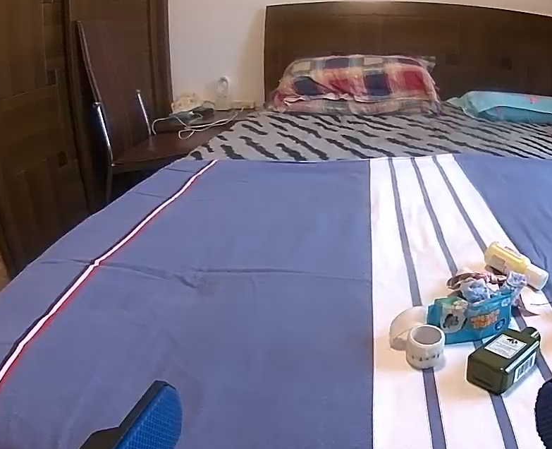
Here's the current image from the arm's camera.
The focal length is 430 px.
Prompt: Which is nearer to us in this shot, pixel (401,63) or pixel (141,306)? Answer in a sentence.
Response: Pixel (141,306) is nearer.

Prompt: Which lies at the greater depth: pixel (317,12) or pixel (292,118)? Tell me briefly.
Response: Pixel (317,12), I'd say.

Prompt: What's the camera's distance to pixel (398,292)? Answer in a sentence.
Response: The depth is 1.5 feet.

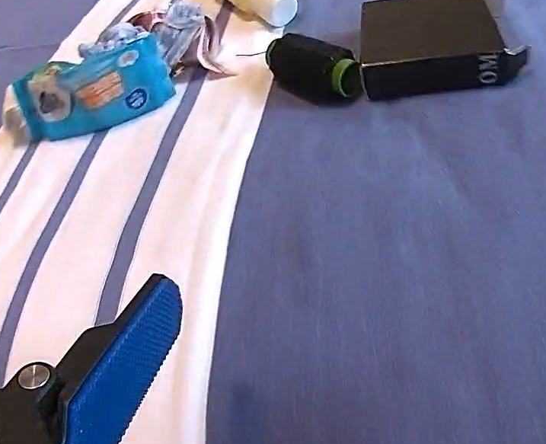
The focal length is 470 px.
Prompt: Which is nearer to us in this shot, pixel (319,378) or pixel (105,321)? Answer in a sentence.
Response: Pixel (319,378) is nearer.

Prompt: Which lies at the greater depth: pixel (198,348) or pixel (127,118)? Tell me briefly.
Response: Pixel (127,118), I'd say.

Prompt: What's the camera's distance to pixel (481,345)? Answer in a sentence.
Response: The depth is 0.4 feet.

